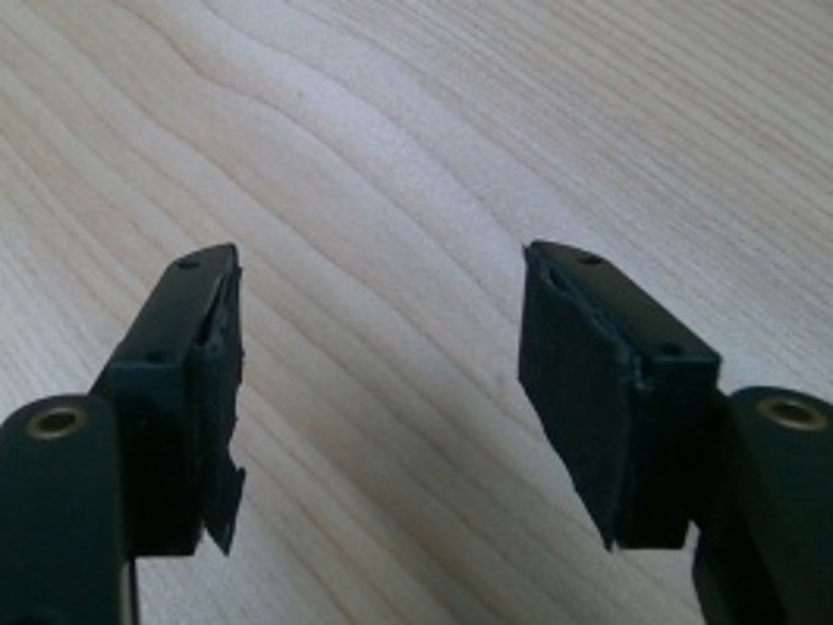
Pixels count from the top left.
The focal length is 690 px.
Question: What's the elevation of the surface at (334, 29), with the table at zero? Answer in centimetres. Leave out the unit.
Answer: 0.0

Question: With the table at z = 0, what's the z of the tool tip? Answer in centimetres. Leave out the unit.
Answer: 2.3

